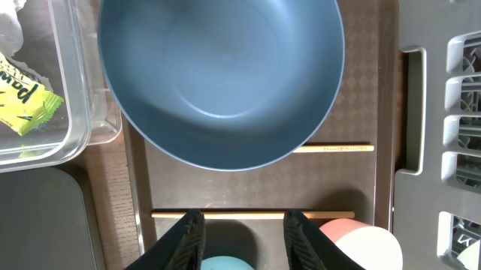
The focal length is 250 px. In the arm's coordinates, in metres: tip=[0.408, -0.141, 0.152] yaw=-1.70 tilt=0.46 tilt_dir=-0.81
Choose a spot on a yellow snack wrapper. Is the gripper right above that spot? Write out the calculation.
Yellow snack wrapper: at (31, 103)
Where the gripper would land: (200, 163)
Error right in the image ~ -0.119 m
Error up in the image ~ 0.047 m
Image right, in the arm's axes = (cos(yaw), sin(yaw)) = (cos(-1.70), sin(-1.70)) = (-0.129, -0.992)
Image up, in the arm's axes = (-sin(yaw), cos(yaw)) = (0.992, -0.129)
Move = error right * image right + error up * image up = -0.119 * (-0.129, -0.992) + 0.047 * (0.992, -0.129) = (0.062, 0.112) m
Goal = tip + move = (0.408, -0.141) + (0.062, 0.112) = (0.470, -0.029) m
Length of the move = sqrt(0.062**2 + 0.112**2) = 0.128 m
Lined up (within 0.02 m)? 0.128 >= 0.02, so no
